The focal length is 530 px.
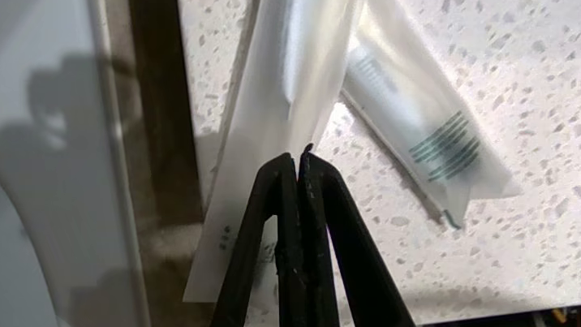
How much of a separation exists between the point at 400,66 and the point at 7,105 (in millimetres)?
352

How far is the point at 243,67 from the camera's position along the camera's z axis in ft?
0.66

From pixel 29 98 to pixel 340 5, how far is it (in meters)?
0.33

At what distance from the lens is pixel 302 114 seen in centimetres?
19.8

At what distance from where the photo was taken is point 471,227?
22.1cm

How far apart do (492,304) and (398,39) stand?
0.385ft

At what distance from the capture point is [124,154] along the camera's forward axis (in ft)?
1.50

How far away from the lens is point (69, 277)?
0.45 meters

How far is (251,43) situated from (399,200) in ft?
0.28

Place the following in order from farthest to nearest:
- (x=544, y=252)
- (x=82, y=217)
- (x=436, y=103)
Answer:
(x=82, y=217) → (x=544, y=252) → (x=436, y=103)

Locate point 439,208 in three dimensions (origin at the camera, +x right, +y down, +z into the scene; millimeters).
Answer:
(59, 18, 218)

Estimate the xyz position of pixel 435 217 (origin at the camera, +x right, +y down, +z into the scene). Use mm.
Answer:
(58, 22, 219)

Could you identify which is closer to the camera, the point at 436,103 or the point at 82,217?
the point at 436,103

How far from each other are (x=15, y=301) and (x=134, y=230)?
52.1cm

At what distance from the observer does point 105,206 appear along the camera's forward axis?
44.7cm

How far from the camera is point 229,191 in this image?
8.00 inches

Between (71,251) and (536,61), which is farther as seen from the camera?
(71,251)

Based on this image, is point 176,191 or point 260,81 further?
point 176,191

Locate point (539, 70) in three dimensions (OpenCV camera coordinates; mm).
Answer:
(95, -35, 215)

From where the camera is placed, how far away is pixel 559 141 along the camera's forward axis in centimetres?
21.9

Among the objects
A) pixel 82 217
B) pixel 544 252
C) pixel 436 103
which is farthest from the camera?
pixel 82 217

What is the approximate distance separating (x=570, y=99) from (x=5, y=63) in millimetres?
397

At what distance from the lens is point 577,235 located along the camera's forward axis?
8.90 inches
